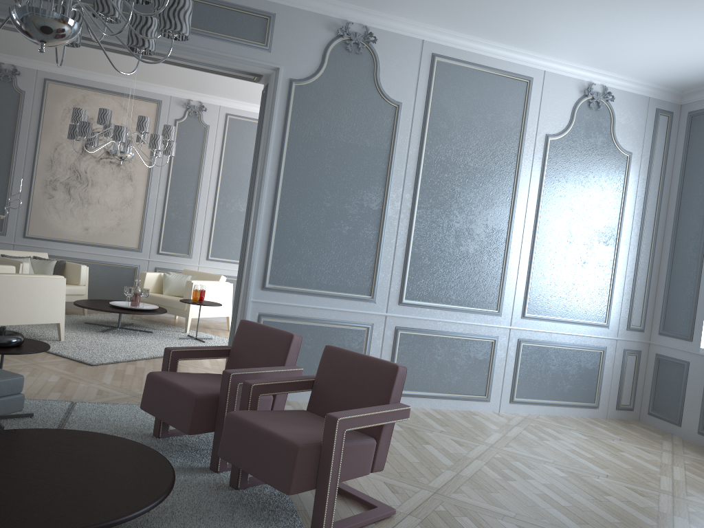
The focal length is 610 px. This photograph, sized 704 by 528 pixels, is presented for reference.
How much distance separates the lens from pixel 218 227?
760 centimetres

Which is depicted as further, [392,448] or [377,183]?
[377,183]

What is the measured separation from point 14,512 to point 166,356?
56.2 inches

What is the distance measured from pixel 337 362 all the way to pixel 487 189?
234 cm

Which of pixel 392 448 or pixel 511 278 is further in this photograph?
pixel 511 278

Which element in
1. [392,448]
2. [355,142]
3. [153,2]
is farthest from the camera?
[355,142]

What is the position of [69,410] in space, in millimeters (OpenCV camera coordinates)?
(-1553, 860, 3345)

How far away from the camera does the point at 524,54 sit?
460 cm

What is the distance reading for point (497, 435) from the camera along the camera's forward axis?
159 inches

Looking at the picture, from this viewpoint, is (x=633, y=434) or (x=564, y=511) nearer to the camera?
(x=564, y=511)

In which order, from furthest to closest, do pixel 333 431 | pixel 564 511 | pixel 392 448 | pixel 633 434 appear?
pixel 633 434 → pixel 392 448 → pixel 564 511 → pixel 333 431

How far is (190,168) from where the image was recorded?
7466mm

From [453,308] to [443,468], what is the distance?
1518 mm

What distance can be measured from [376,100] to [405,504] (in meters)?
2.73

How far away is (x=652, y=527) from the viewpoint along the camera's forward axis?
280 cm

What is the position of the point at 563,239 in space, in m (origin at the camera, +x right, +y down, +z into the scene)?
(1.67, -0.11, 4.81)

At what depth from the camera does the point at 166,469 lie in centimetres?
211

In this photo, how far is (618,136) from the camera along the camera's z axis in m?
4.92

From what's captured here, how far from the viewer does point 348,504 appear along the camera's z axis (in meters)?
2.60

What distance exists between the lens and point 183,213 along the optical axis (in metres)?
7.46

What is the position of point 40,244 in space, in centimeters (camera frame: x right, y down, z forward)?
(-359, -10, 701)

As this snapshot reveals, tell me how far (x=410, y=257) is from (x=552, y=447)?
158 centimetres

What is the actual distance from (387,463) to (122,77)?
18.9 feet
